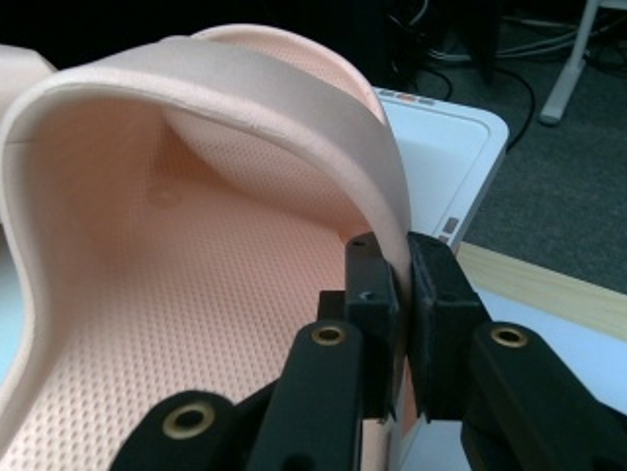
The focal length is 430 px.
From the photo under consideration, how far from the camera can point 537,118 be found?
4.815ft

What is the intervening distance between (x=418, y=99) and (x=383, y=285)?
0.208m

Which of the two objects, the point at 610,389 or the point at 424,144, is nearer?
the point at 424,144

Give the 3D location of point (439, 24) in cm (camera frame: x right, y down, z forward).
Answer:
(55.0, -91.6, 180.1)

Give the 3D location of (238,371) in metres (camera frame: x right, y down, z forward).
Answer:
(-0.026, 0.047, 0.150)

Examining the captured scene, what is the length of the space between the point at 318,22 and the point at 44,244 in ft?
4.816

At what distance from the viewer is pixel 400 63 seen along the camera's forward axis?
165.1 cm

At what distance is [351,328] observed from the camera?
0.070 meters

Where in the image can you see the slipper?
(171,295)

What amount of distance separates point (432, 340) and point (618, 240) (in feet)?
4.311

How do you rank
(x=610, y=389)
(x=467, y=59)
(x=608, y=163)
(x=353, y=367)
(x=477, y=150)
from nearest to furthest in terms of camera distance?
(x=353, y=367), (x=477, y=150), (x=610, y=389), (x=608, y=163), (x=467, y=59)

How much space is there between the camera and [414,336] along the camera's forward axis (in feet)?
0.282

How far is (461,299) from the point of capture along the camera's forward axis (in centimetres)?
7.4

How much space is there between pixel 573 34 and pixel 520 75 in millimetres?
314

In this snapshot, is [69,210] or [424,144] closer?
[69,210]

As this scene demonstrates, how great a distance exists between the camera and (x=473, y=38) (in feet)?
4.998

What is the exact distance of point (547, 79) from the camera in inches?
62.76

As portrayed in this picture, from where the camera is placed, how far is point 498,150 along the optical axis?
215 mm
